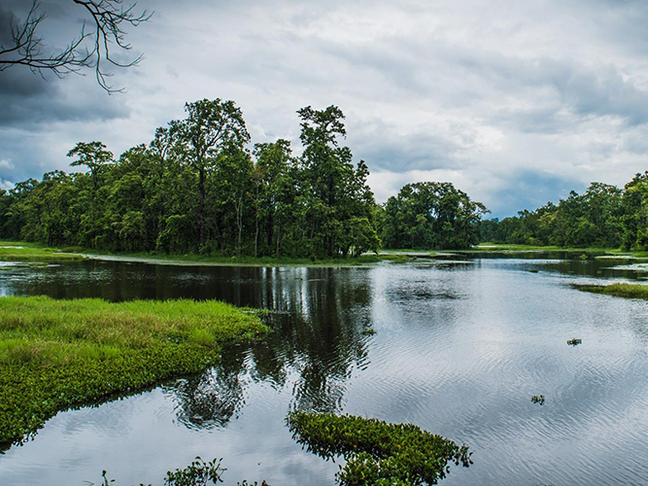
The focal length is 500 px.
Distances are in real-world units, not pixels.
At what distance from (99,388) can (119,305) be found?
1101 cm

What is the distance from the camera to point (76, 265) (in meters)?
59.6

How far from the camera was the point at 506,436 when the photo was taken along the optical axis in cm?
1027

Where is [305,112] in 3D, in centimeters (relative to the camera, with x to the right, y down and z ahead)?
(-234, -1785, 6953)

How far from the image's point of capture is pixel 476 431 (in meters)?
10.6

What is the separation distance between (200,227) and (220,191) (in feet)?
19.3

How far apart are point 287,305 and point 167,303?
6.76m

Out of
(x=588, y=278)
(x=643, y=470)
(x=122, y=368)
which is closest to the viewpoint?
(x=643, y=470)

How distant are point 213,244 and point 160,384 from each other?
60.2m

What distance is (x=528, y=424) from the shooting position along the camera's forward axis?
10.9 metres

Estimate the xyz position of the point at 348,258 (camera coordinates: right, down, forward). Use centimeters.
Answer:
(359, 213, 7152)

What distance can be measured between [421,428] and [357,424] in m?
1.51

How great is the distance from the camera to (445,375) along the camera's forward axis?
588 inches

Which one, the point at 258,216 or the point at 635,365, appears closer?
the point at 635,365

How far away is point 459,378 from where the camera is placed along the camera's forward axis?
1460cm

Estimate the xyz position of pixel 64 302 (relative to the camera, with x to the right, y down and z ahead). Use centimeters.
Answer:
(-1135, 265, 2383)

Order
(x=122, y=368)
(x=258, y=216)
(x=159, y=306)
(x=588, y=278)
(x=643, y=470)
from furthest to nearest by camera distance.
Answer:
(x=258, y=216)
(x=588, y=278)
(x=159, y=306)
(x=122, y=368)
(x=643, y=470)

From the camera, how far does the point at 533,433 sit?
34.0ft

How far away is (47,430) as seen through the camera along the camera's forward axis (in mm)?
11167

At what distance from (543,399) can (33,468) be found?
36.6 ft

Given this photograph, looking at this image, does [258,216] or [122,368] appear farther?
[258,216]

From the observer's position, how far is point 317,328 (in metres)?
22.4

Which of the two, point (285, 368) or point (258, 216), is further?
point (258, 216)
